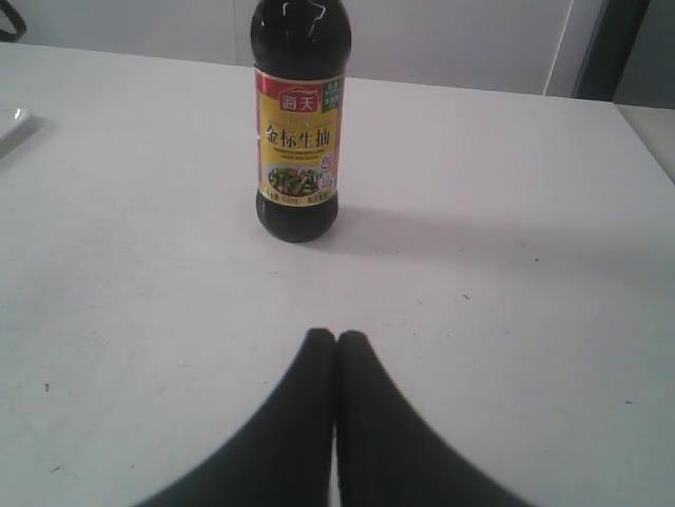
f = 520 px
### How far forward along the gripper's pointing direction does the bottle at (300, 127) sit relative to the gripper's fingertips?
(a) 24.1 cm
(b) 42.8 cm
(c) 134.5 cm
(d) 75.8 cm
(a)

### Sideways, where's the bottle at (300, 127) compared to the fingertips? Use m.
Left by 0.020 m.

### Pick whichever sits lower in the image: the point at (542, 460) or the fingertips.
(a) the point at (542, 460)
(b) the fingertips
(a)

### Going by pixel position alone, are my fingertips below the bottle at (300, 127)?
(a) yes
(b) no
(a)

